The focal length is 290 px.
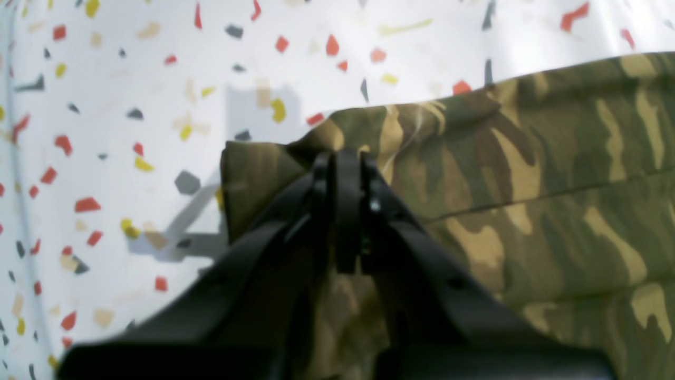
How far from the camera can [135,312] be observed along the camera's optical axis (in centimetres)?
16.0

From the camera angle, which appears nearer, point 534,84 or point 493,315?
point 493,315

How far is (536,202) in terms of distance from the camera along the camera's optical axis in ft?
0.484

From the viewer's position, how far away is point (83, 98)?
0.530ft

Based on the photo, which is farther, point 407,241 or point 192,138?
point 192,138

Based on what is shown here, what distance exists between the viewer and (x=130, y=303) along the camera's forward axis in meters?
0.160

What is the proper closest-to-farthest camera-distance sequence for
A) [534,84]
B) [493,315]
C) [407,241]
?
[493,315]
[407,241]
[534,84]

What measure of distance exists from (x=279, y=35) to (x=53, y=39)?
13.4 cm

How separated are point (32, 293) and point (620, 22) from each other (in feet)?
1.172

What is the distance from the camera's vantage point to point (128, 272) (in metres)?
0.160

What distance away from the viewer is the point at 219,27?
158 millimetres

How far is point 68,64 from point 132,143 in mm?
61

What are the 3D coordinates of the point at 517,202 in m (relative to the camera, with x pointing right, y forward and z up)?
(0.090, 0.148, -0.005)

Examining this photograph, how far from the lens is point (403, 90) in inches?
6.02

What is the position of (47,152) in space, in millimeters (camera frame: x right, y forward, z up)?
(-171, 162, 23)

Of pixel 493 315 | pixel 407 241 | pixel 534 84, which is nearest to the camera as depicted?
pixel 493 315

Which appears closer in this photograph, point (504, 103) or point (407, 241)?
point (407, 241)

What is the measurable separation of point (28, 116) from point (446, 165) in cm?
23.9

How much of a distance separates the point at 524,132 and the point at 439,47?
6.2 cm

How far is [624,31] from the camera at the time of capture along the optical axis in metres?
0.146

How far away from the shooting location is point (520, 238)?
0.146m

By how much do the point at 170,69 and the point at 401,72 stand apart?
5.03 inches

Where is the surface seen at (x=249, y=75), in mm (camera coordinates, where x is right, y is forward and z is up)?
(-52, 157, 64)
